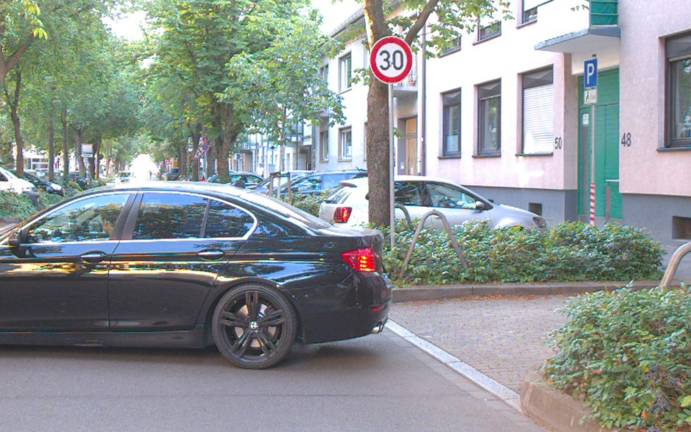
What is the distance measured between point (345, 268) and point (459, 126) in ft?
71.0

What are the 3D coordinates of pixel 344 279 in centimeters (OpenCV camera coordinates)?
(-1, 48, 768)

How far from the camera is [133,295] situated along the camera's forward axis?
7.67 meters

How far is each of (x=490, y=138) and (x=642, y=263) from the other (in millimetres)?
14711

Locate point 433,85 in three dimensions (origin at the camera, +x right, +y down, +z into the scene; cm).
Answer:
(281, -400, 3106)

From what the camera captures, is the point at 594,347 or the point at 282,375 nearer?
the point at 594,347

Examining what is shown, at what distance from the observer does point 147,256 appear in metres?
7.66

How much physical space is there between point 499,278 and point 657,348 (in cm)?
739

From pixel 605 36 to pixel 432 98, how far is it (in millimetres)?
12283

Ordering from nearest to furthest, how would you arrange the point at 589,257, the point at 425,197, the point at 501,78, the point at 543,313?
the point at 543,313 → the point at 589,257 → the point at 425,197 → the point at 501,78

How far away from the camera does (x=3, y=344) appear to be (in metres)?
7.79

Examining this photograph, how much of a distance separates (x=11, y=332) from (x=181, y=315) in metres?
1.45

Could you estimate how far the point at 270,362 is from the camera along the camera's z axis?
7.65 metres

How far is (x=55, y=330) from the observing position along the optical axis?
767cm

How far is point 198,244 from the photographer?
25.1ft

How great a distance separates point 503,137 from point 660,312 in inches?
772

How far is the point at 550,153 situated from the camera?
73.0 ft

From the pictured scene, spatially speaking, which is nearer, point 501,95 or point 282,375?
point 282,375

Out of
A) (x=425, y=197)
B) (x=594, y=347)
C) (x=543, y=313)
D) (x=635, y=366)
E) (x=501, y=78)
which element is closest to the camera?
(x=635, y=366)

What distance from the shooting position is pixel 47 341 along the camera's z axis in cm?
767

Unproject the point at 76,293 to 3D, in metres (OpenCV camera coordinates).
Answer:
(-2.18, 0.60, 7.67)

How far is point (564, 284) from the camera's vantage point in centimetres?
1224

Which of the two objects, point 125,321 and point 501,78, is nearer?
point 125,321
